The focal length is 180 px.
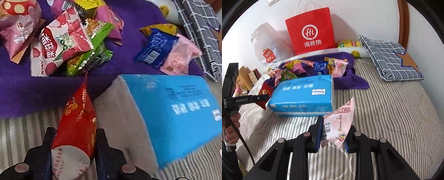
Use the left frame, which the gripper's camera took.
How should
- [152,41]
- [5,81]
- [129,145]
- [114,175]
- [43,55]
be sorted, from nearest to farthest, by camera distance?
[114,175]
[5,81]
[129,145]
[43,55]
[152,41]

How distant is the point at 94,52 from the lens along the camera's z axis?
0.547 ft

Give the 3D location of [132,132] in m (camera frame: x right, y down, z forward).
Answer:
(0.018, 0.035, 0.147)

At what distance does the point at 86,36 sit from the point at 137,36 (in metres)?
0.175

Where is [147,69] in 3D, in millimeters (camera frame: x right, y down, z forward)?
(55, -31, 274)

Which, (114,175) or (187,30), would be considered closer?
(114,175)

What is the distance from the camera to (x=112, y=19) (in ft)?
0.718

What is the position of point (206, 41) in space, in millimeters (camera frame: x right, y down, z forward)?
(233, -111, 385)

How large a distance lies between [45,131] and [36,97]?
36mm

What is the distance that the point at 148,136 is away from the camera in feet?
0.441

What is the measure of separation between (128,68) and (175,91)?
0.298ft

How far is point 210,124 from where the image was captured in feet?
0.619

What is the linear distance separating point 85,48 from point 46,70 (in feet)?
0.143

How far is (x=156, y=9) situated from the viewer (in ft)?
1.221

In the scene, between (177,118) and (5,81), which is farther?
(177,118)

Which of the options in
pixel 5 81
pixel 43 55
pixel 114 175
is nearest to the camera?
pixel 114 175

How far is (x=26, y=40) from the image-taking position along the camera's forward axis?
16.7cm

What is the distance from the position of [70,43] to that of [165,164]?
13.1 centimetres

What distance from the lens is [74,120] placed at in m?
0.103

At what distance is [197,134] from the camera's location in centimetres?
16.6

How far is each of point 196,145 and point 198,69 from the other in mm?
177

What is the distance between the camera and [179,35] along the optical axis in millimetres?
286

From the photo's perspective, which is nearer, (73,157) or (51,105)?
(73,157)
